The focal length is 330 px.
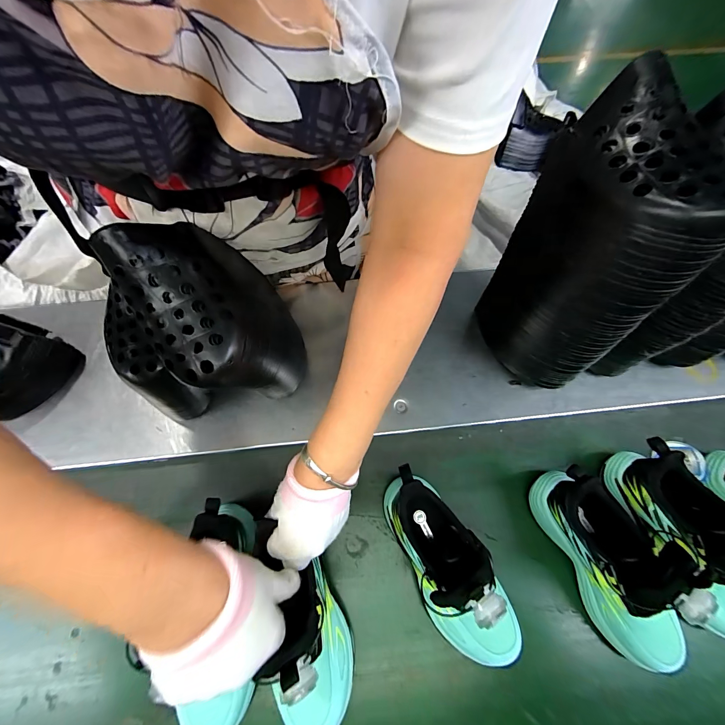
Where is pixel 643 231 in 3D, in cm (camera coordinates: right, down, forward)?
(20.8, -9.7, 24.3)

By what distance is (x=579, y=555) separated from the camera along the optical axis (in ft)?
1.143

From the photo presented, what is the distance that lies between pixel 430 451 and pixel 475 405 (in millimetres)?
84

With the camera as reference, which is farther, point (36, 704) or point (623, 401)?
point (623, 401)

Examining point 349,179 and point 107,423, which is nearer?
point 349,179

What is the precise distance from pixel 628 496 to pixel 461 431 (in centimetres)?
19.4

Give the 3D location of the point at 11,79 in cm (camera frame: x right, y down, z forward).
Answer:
(-13.5, -10.9, 12.6)

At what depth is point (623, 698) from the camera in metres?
0.338

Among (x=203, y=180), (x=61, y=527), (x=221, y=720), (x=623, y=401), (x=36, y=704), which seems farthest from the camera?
(x=623, y=401)

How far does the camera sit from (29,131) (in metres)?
0.144

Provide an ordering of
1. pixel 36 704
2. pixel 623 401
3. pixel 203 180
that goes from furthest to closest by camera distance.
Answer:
pixel 623 401 → pixel 36 704 → pixel 203 180

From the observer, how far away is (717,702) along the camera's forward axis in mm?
343

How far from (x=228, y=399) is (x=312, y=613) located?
25.5 centimetres

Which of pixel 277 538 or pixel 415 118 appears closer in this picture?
pixel 415 118

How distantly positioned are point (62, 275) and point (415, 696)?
88.6 centimetres

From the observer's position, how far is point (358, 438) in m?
0.276

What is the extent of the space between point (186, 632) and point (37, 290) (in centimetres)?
70.5

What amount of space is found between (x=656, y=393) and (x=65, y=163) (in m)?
0.623

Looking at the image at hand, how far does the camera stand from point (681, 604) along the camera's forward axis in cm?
27.6

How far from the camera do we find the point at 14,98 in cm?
13.1

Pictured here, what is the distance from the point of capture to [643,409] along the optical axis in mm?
454

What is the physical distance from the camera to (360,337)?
25.7cm

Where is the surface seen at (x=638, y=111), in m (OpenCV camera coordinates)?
(0.204, -0.185, 0.243)
